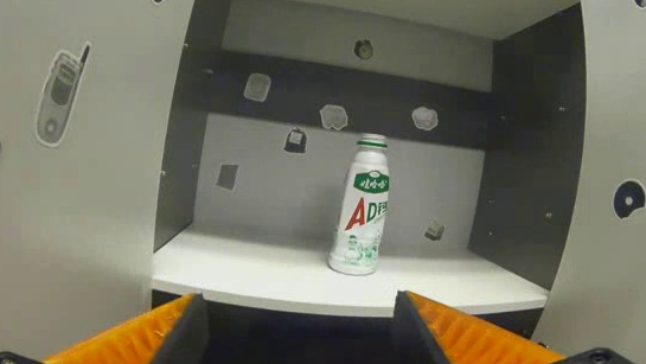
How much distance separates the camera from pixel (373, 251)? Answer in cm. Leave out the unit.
48.1
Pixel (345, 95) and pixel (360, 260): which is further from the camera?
pixel (345, 95)
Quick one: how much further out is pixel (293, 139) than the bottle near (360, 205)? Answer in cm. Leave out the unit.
15.1
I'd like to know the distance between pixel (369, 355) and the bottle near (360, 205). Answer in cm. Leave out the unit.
30.6
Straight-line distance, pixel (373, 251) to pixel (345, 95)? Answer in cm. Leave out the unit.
29.3
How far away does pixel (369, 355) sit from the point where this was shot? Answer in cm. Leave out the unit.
55.6
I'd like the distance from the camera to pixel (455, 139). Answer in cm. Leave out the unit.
63.6
